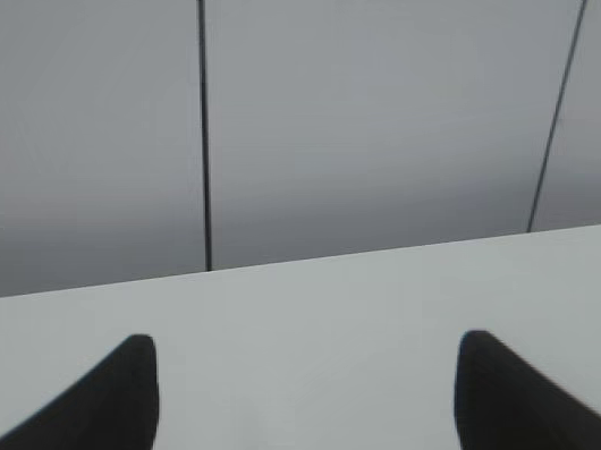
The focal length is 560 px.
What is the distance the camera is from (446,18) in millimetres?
546

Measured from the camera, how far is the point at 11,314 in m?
0.428

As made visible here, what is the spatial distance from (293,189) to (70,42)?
0.249 metres

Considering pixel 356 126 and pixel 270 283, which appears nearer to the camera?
pixel 270 283

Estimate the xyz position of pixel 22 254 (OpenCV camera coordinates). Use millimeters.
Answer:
(-267, 28, 537)

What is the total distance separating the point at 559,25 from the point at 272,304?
419 mm

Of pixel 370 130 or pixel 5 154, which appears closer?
pixel 5 154

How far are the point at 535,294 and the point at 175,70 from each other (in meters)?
0.372

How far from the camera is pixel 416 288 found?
0.480 metres

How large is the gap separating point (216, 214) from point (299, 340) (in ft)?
0.683

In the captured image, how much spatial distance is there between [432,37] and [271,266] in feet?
0.911

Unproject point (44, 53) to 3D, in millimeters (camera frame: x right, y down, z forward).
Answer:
(-216, -144, 468)

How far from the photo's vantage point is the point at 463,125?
605 millimetres

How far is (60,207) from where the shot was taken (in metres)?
0.527

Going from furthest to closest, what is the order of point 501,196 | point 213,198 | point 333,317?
point 501,196 > point 213,198 > point 333,317

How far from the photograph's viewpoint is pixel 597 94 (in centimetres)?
62.8

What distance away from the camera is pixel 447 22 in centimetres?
54.8

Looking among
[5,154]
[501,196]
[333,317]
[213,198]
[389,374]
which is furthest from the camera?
[501,196]

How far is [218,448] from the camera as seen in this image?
0.321 meters

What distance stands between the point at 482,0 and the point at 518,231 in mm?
285

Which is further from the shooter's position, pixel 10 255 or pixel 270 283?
pixel 10 255

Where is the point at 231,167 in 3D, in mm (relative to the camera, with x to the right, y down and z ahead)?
(-69, -58, 556)

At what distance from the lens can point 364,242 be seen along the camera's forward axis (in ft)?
2.093
